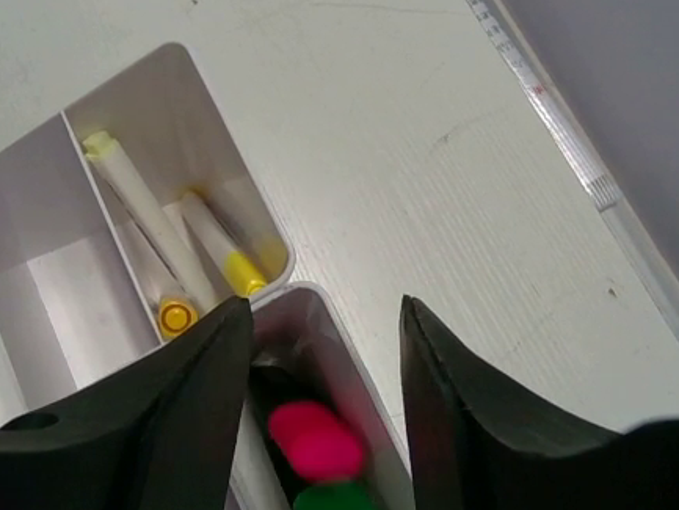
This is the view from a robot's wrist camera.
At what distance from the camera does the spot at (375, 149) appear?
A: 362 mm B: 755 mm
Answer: A
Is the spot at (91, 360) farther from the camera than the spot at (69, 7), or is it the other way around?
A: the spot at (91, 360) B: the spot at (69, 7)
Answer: B
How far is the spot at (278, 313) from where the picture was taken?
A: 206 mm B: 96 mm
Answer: A
